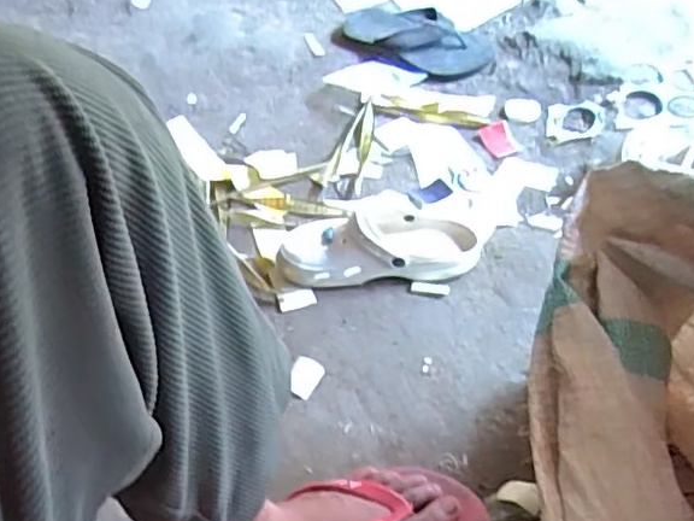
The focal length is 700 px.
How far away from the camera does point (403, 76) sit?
110.6 centimetres

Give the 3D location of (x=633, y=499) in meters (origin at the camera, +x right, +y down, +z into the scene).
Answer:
(0.174, 0.146, 0.420)

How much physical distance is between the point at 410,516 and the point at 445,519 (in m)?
0.031

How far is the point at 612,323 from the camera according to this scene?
0.479m

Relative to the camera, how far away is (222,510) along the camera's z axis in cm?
47.6

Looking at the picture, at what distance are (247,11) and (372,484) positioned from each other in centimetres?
92.3

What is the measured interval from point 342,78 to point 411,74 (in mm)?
109

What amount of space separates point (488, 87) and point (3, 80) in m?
0.936

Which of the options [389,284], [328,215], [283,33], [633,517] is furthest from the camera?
[283,33]

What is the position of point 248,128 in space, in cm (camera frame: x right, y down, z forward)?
(-15.4, -20.7, 110.0)

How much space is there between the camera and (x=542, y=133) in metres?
1.017

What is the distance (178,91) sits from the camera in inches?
46.53

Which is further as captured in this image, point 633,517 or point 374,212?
point 374,212

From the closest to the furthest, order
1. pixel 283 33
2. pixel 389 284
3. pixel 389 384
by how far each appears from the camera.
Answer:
pixel 389 384 → pixel 389 284 → pixel 283 33

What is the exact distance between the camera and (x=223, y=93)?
1163 mm

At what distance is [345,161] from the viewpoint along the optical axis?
1027mm

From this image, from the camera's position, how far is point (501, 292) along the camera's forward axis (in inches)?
32.07

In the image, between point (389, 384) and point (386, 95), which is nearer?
point (389, 384)

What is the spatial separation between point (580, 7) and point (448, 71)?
0.790 ft

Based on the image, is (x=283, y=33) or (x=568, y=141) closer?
(x=568, y=141)

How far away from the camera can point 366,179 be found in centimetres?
100.6

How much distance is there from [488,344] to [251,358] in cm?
38.7

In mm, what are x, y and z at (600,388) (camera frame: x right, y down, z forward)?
(161, 81, 439)
